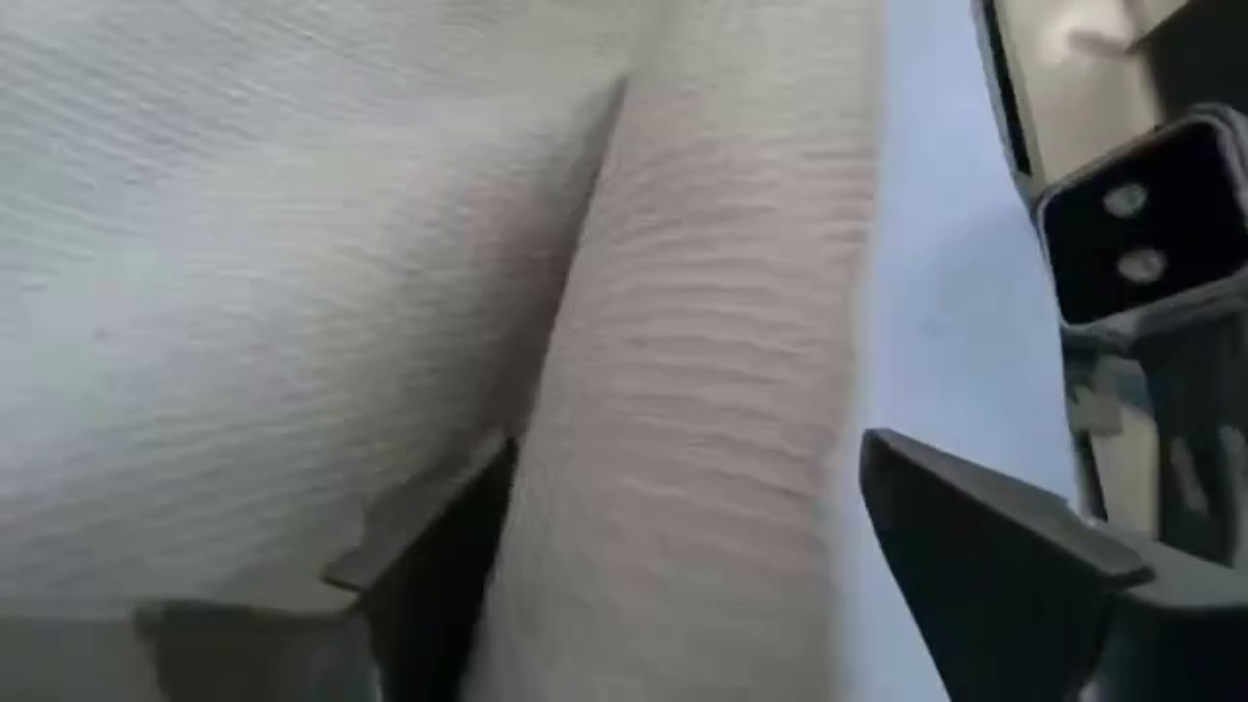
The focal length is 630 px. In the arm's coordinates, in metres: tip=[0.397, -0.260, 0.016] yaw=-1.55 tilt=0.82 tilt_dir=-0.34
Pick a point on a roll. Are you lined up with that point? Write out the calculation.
Roll: at (683, 390)
Spot straight below the gripper: (687, 467)
Offset right in the picture ≈ -0.009 m
Offset up in the picture ≈ 0.006 m
Picture right, in the arm's axes = (cos(yaw), sin(yaw)) = (cos(-1.55), sin(-1.55)) = (0.021, -1.000)
Picture up, in the arm's axes = (-sin(yaw), cos(yaw)) = (1.000, 0.021)
Move = offset right * picture right + offset up * picture up = -0.009 * (0.021, -1.000) + 0.006 * (1.000, 0.021) = (0.006, 0.009) m
Target = tip + move = (0.397, -0.260) + (0.006, 0.009) = (0.403, -0.251) m
Distance to move = sqrt(0.006^2 + 0.009^2) = 0.011 m
Lined up (within 0.02 m)? 0.011 < 0.02, so yes
